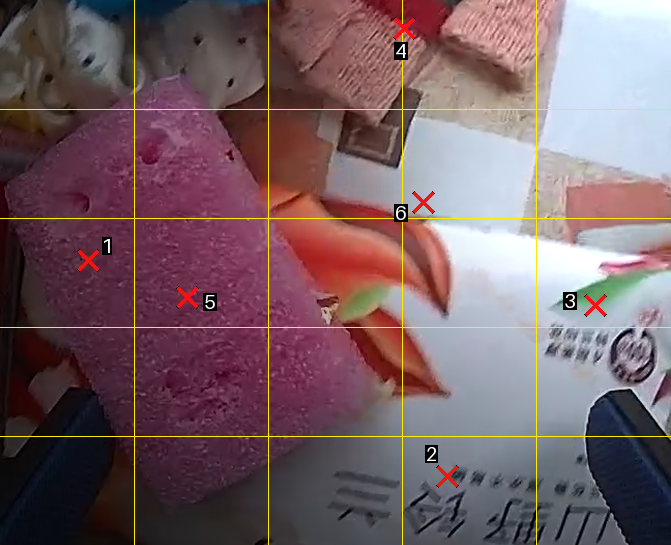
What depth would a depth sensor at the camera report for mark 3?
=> 13 cm.
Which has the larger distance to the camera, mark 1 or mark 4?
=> Mark 4.
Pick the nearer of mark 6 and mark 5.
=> Mark 5.
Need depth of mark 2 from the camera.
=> 13 cm.
